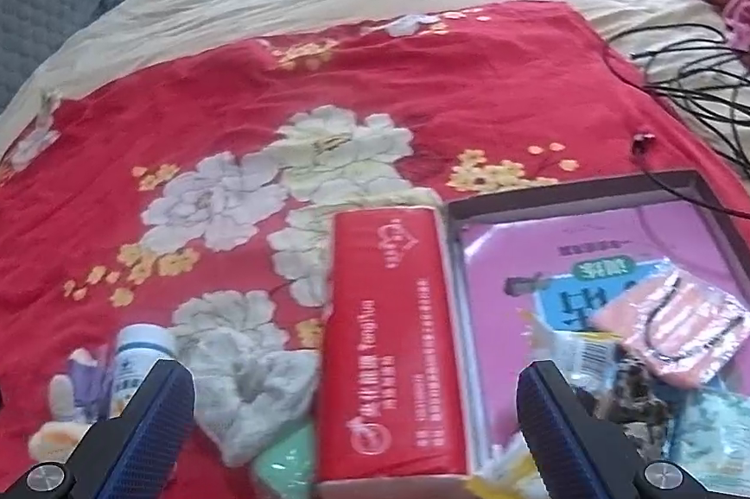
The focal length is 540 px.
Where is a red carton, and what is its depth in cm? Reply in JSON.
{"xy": [392, 428], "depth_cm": 23.7}
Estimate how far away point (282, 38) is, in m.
0.775
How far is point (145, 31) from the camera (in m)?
0.984
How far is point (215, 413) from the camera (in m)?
0.309
